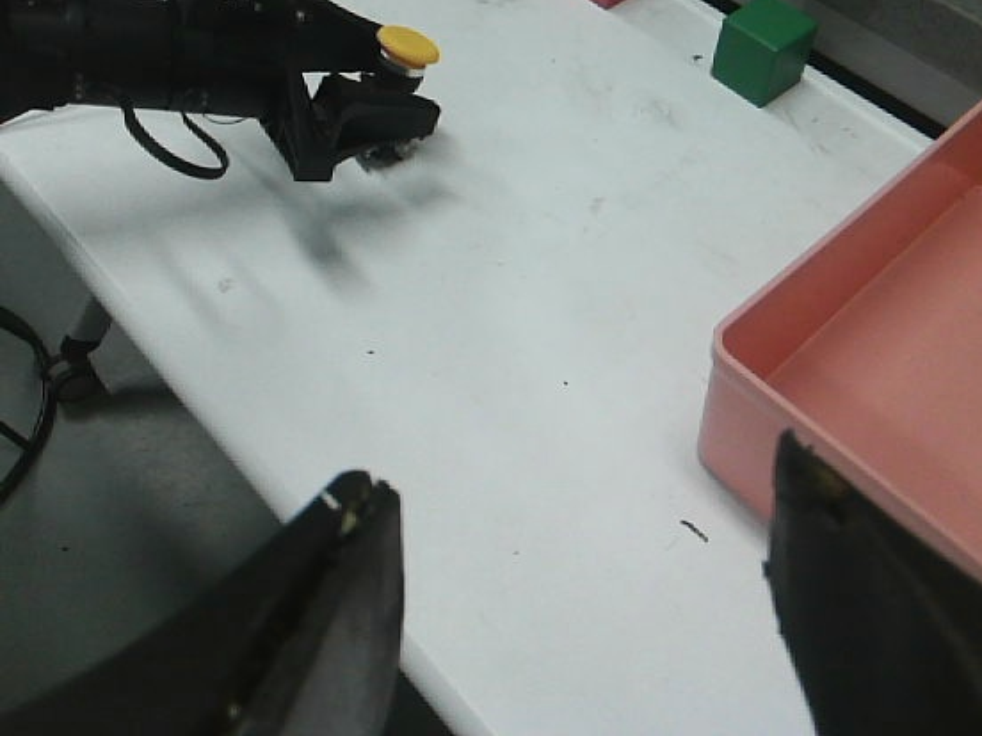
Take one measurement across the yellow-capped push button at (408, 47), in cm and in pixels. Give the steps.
True size ≈ 3.7 cm
Opposite edges: (378, 32), (437, 61)
Size in pixels = √((437 − 378)² + (61 − 32)²) = 66 px
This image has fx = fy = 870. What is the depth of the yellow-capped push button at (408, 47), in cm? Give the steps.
Distance = focal length × true size / size in pixels = 870 × 3.7 / 66 = 48.8 cm
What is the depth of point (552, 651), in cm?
39.1
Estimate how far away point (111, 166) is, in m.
0.544
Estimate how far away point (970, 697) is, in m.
0.063
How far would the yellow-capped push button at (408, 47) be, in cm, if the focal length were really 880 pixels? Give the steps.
Distance = focal length × true size / size in pixels = 880 × 3.7 / 66 = 49.3 cm
